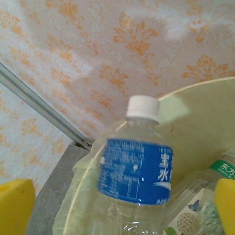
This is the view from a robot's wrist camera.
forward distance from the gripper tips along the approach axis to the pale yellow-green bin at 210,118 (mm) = 127
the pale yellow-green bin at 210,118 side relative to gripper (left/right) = right
